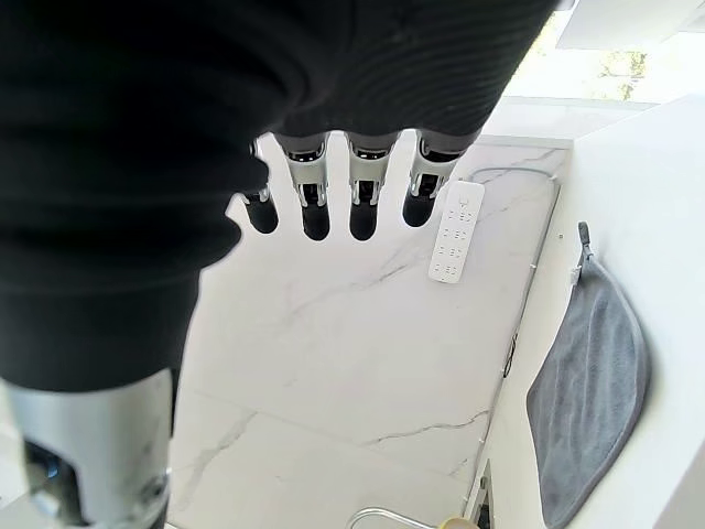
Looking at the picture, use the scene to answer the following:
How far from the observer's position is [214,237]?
70mm

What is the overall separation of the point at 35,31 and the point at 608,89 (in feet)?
2.946

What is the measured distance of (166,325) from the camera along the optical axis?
6.6 centimetres

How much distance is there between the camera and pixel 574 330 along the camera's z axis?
0.430 m

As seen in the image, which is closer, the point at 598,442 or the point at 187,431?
the point at 598,442

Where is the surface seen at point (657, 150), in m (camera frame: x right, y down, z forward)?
(0.302, -0.129, 0.331)

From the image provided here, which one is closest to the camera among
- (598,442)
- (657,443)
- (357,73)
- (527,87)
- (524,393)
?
(357,73)

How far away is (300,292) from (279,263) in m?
0.091

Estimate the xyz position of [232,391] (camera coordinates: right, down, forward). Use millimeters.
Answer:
(-325, 324, 1056)

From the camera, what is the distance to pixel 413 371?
33.90 inches

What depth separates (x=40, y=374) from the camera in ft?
0.180

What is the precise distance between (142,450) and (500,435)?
79.1cm

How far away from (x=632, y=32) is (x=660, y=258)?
0.376 m

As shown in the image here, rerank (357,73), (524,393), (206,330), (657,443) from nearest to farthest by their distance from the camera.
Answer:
(357,73) → (657,443) → (524,393) → (206,330)

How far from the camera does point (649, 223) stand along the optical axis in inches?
12.66

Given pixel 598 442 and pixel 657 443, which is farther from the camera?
pixel 598 442

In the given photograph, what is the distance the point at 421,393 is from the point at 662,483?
2.127ft

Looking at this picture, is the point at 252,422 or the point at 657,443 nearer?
the point at 657,443

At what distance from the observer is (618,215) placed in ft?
1.267

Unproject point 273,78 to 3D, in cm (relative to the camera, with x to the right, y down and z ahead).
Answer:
(-1.0, -3.1, 5.3)

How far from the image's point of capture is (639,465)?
26.8 centimetres

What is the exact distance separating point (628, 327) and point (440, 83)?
0.352 metres

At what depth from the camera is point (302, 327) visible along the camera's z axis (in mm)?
922
